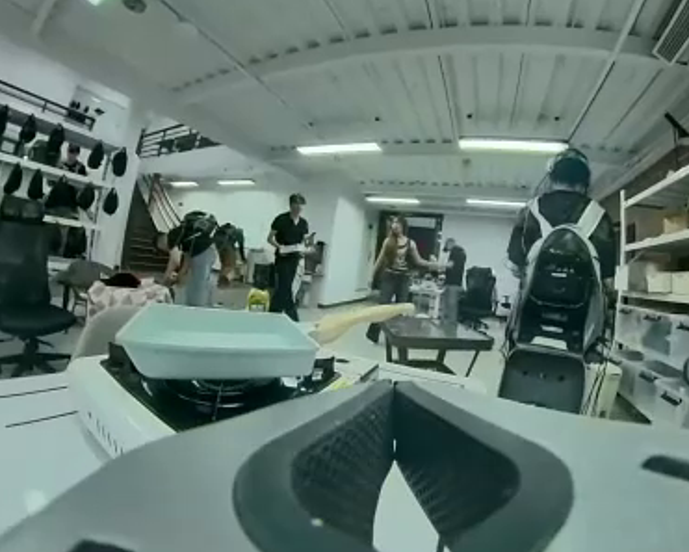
Verify: pixel (203,21) has smaller depth from the camera than pixel (385,201).
Yes.
Distance of pixel (608,370) from the lens? [meters]
1.51 m.
is pixel (450,23) behind pixel (272,52) depth-wise
No.
Please determine whether pixel (171,92) is closer to the camera than pixel (615,342).
No.
Compute the norm of the vector from pixel (615,342) to pixel (171,92). [meters]
5.64 m.
Please determine how far apart pixel (450,23) and pixel (608,370) are. [meters]
2.90 m.
